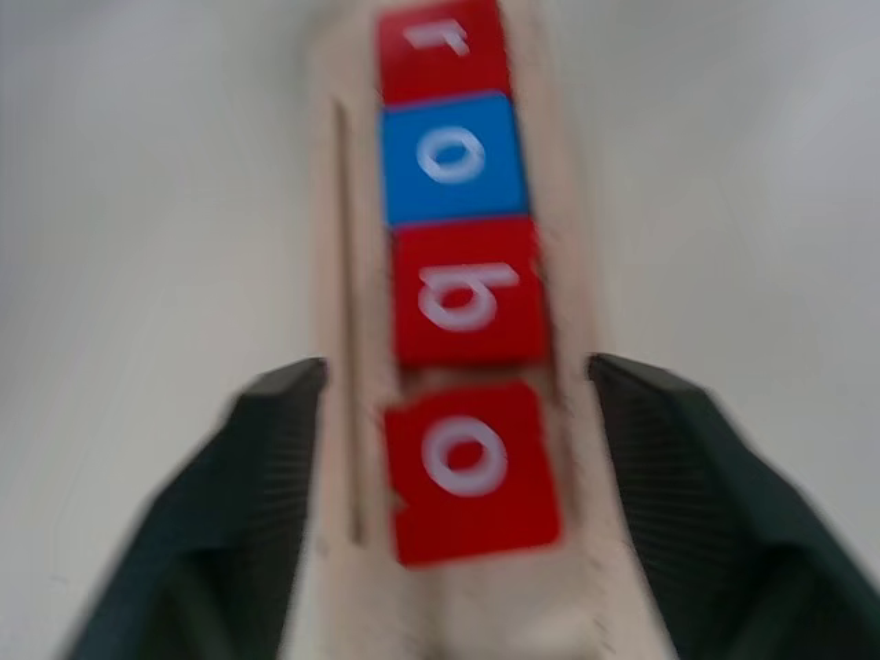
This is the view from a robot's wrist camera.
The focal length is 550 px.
**width of the blue block (meters)?**
0.029

